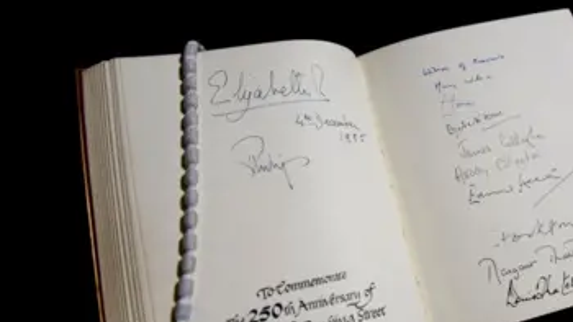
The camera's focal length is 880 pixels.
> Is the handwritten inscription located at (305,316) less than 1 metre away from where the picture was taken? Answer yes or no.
yes
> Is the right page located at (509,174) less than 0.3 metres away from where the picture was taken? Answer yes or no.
no
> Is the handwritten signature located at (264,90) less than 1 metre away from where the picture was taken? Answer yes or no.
yes
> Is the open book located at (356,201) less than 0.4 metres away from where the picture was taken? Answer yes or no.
no
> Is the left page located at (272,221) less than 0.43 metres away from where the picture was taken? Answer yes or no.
no
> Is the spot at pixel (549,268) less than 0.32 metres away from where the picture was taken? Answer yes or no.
no
